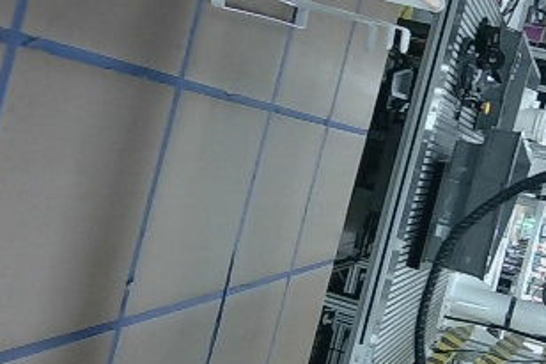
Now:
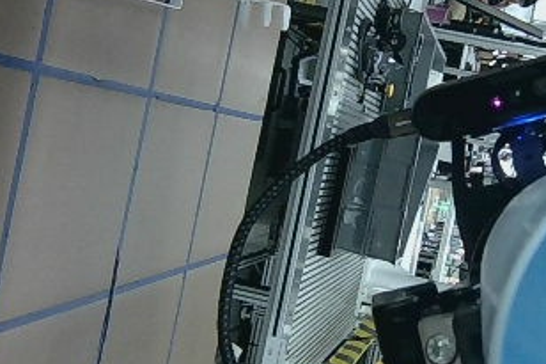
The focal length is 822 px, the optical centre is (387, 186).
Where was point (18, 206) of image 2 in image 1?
[154, 210]
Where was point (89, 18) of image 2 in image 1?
[226, 37]
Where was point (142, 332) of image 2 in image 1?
[248, 333]
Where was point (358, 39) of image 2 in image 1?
[459, 57]
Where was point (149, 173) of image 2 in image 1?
[265, 182]
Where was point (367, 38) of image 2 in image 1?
[467, 55]
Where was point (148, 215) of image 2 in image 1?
[261, 222]
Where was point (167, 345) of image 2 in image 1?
[268, 346]
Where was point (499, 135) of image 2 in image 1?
moved
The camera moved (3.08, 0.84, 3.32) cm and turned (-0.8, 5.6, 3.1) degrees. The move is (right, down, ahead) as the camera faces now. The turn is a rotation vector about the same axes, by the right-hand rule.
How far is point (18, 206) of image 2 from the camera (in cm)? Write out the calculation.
Match in image 1: (154, 210)
Lens distortion: small
Corrected for the turn = (154, 210) rotated by (0.8, -5.6, -3.1) degrees = (66, 214)
Shift in x = 66 - 18 = 48 px
Pixels from centre = 66 - 387 = -321 px
Depth = (focal length * move right - pixels from centre * move ahead) / shift = (822 * 3.08 - (-321) * 3.32) / 48 = (2531.76 - (-1065.72)) / 48 = 3597.48 / 48 = 74.9 cm
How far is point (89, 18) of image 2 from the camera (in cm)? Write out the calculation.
Match in image 1: (226, 37)
Lens distortion: small
Corrected for the turn = (226, 37) rotated by (0.8, -5.6, -3.1) degrees = (132, 33)
Shift in x = 132 - 89 = 43 px
Pixels from centre = 132 - 387 = -255 px
Depth = (focal length * move right - pixels from centre * move ahead) / shift = (822 * 3.08 - (-255) * 3.32) / 43 = (2531.76 - (-846.6)) / 43 = 3378.36 / 43 = 78.6 cm
